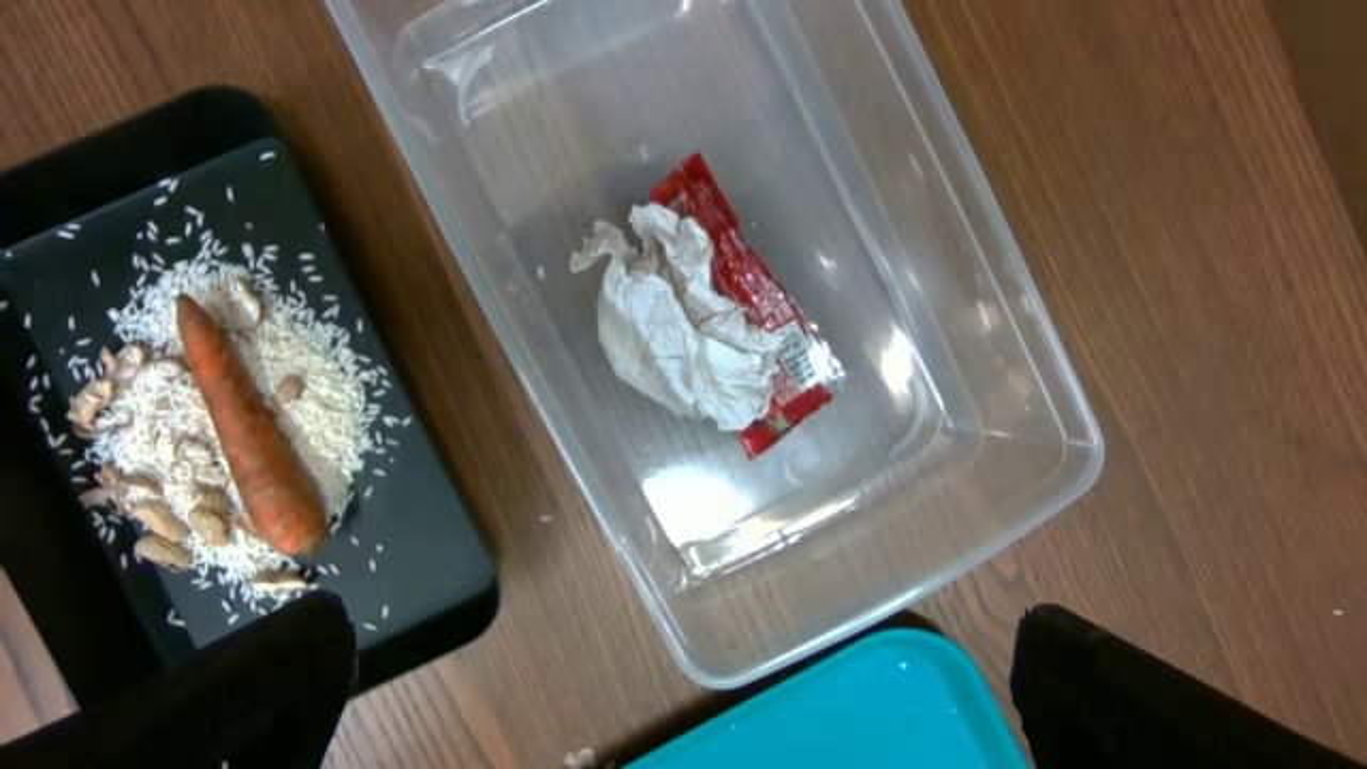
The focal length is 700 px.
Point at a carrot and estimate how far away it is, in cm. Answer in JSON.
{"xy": [244, 428], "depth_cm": 31.3}
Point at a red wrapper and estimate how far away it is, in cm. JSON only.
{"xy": [746, 289], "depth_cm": 29.5}
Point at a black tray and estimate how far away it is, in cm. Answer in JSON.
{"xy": [406, 558], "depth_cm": 34.6}
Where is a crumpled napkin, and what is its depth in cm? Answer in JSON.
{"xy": [673, 321], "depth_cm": 29.2}
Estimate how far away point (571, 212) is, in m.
0.348
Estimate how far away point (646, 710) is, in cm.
36.1
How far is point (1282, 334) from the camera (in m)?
0.388
